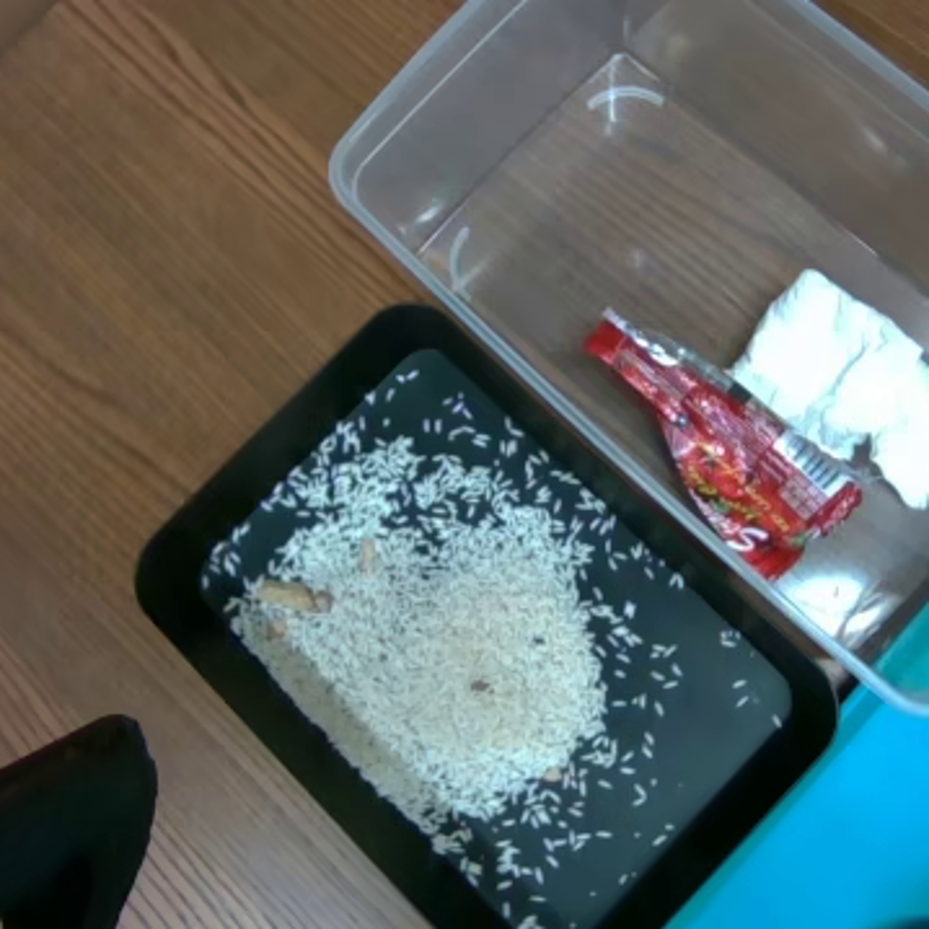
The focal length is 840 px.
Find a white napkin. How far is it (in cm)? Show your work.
Position in the image: (834, 371)
Edges: (821, 446), (899, 330)
Size in the image = sqrt((899 - 821)^2 + (446 - 330)^2) = 140 px
Real size: about 6.2 cm
Depth = focal length * real size / size in the image = 840 * 6.2 / 140 = 37.2 cm
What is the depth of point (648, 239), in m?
0.425
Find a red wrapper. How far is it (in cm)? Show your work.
Position in the image: (777, 492)
Edges: (603, 321), (817, 535)
Size in the image = sqrt((817 - 603)^2 + (535 - 321)^2) = 303 px
Real size: about 13.2 cm
Depth = focal length * real size / size in the image = 840 * 13.2 / 303 = 36.6 cm
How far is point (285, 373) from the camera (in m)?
0.427
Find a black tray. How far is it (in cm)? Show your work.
Position in the image: (731, 793)
Edges: (263, 430), (707, 874)
Size in the image = sqrt((707 - 263)^2 + (874 - 430)^2) = 628 px
Real size: about 28.4 cm
Depth = focal length * real size / size in the image = 840 * 28.4 / 628 = 38.0 cm
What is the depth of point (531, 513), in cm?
40.5
